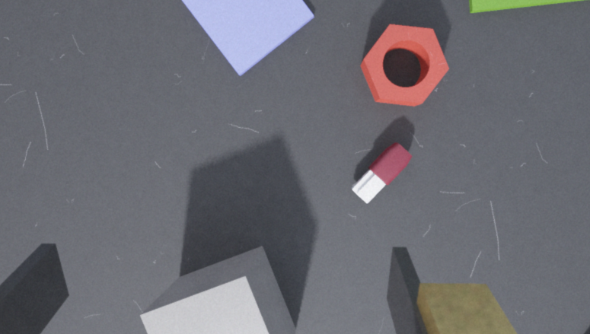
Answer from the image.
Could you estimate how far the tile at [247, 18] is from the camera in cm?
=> about 24 cm
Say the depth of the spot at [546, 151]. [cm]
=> about 24 cm
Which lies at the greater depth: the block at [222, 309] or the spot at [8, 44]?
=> the spot at [8, 44]
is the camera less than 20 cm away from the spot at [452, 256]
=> no
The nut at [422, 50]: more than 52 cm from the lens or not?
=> no
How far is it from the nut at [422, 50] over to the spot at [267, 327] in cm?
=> about 16 cm
